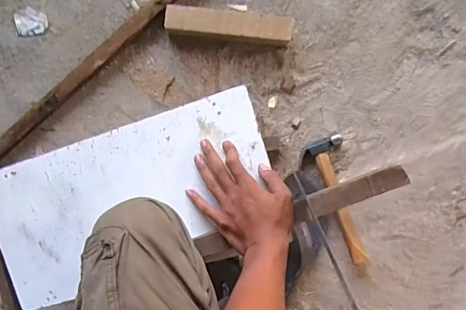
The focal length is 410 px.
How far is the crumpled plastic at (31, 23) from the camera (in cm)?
83.5
